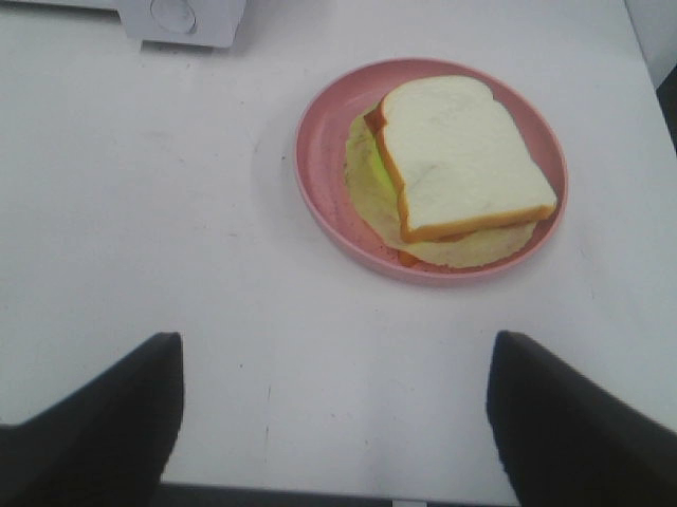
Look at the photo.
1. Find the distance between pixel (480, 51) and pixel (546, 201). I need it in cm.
roughly 21 cm
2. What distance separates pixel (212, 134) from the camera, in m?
roughly 0.44 m
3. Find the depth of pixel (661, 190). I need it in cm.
roughly 44 cm
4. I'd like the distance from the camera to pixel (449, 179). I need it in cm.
roughly 37 cm
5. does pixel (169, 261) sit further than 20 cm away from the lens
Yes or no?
yes
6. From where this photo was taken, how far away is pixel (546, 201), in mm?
roughly 364 mm
